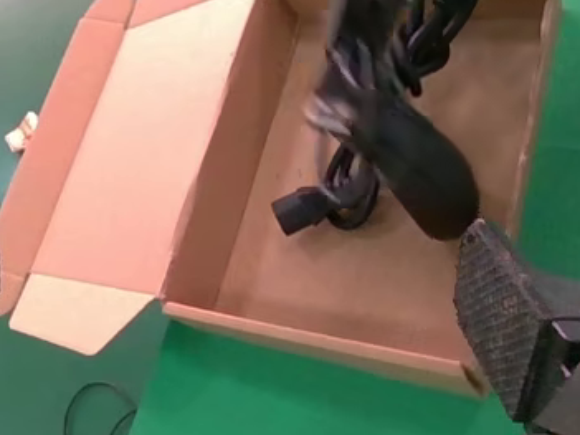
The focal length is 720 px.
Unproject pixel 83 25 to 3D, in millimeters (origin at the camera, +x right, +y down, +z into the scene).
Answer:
(-176, -164, 592)

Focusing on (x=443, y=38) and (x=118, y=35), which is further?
(x=118, y=35)

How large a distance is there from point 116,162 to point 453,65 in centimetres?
24.3

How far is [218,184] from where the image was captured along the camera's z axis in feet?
1.510

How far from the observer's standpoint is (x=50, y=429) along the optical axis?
48.7 centimetres

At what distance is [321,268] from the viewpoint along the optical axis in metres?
0.446

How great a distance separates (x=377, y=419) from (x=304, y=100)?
0.697 ft

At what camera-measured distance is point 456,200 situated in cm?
37.6

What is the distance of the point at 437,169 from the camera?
1.203ft

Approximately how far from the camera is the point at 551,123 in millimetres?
428

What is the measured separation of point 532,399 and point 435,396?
0.275 meters

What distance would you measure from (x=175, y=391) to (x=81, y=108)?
246 millimetres

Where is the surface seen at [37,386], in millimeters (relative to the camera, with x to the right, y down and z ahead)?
(-184, 123, 505)

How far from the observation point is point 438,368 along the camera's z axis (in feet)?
1.166

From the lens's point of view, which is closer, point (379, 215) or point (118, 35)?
point (379, 215)

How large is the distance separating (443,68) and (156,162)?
20.2cm

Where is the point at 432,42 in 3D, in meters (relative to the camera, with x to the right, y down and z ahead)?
(0.076, -0.097, 0.409)

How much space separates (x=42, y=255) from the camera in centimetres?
52.2

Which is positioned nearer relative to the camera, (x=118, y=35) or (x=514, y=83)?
(x=514, y=83)

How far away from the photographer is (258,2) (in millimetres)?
481

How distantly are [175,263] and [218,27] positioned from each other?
0.587 ft
